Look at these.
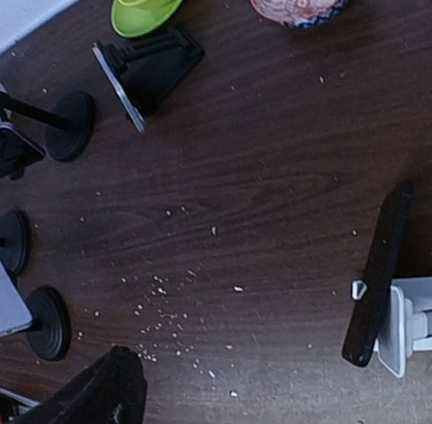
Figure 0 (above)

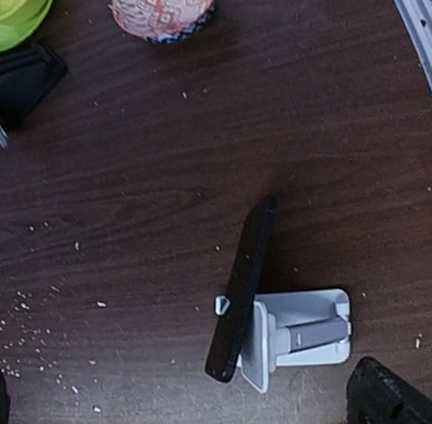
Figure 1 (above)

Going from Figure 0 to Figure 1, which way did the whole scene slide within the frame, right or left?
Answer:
Left
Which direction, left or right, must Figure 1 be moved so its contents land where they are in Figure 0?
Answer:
Right
